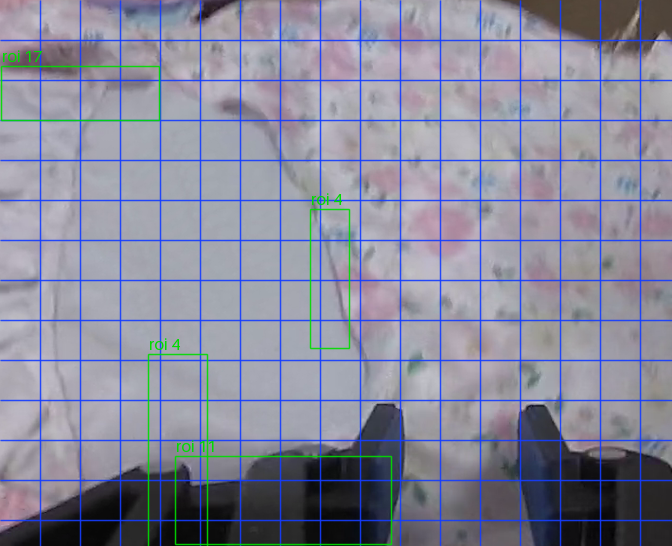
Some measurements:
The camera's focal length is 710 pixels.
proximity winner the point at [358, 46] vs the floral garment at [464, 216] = floral garment at [464, 216]
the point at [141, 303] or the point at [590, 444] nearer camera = point at [590, 444]
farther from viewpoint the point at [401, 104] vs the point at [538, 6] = point at [538, 6]
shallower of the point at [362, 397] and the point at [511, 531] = point at [511, 531]
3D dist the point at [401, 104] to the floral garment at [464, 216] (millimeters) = 81
